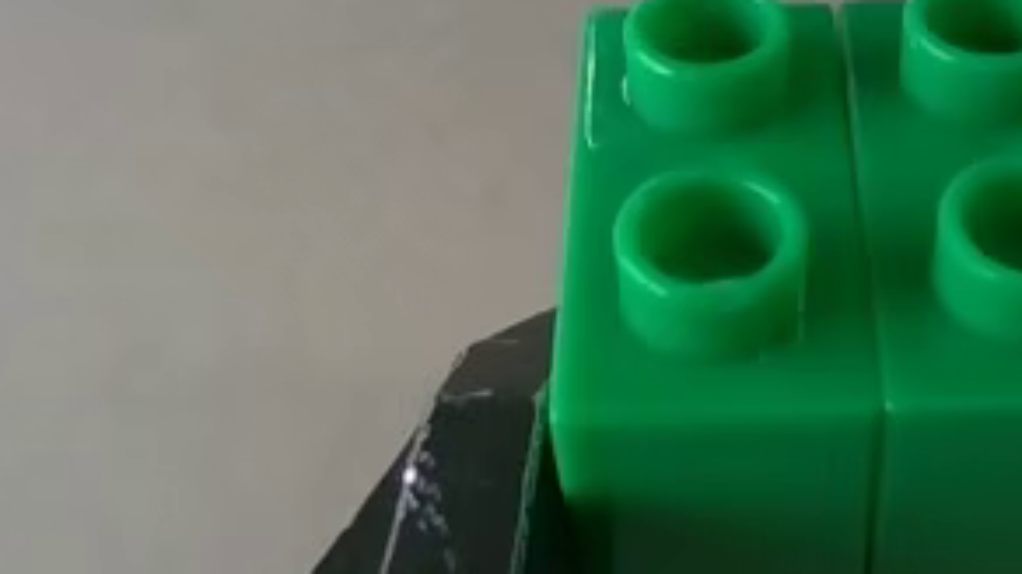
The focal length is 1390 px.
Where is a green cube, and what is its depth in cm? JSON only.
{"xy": [715, 386], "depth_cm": 6.9}
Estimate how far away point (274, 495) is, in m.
0.139
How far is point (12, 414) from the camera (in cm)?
14.8
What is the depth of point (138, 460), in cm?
14.3
